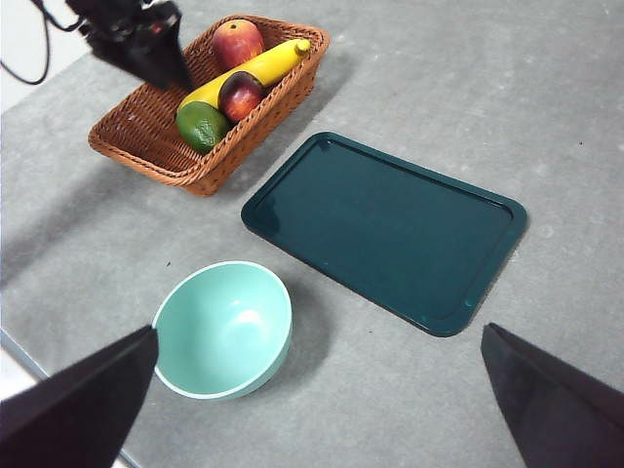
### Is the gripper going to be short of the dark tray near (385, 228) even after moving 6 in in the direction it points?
Yes

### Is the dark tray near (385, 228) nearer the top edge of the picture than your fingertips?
Yes

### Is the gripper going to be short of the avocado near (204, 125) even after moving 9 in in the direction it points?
Yes

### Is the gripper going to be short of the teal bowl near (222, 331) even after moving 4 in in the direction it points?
Yes

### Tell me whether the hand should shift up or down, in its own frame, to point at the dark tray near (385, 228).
Down

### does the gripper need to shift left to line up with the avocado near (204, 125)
Yes

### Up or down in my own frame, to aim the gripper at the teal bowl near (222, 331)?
Down

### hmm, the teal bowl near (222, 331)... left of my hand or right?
Left

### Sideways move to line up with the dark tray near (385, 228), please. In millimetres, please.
Right: 67 mm

